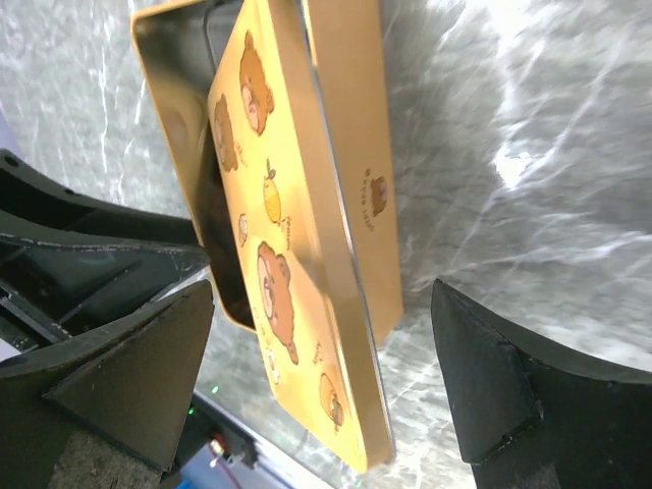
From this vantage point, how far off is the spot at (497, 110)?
~16 centimetres

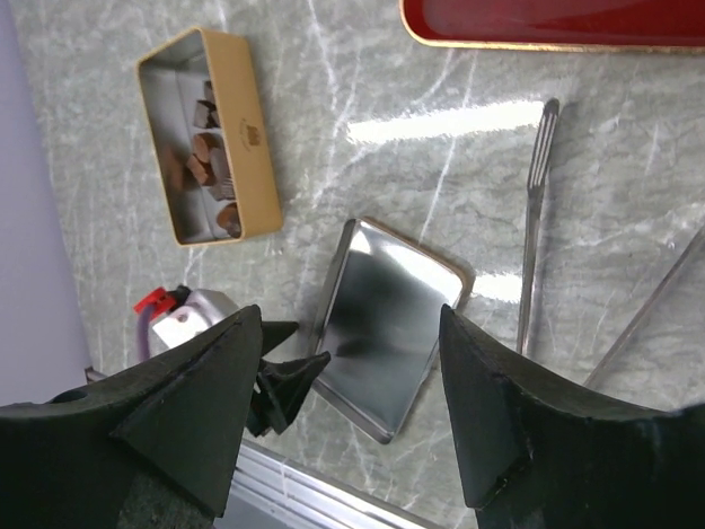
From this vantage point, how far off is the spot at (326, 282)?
~43 centimetres

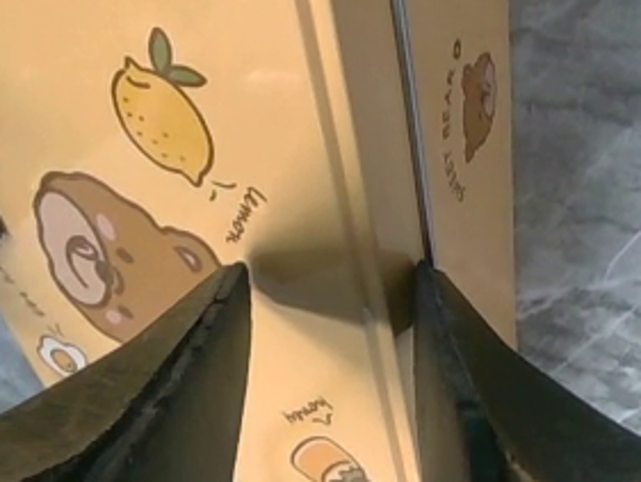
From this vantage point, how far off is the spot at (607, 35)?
~16 centimetres

